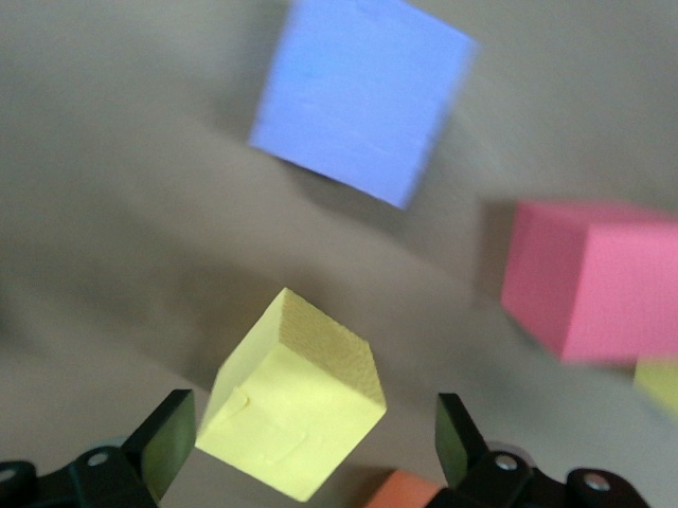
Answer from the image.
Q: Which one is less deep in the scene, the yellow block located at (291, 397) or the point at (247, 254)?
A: The yellow block located at (291, 397).
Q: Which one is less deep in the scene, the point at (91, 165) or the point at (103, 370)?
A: The point at (91, 165).
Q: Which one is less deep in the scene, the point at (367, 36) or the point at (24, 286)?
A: The point at (367, 36).
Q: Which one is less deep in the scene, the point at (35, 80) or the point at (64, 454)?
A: The point at (35, 80).
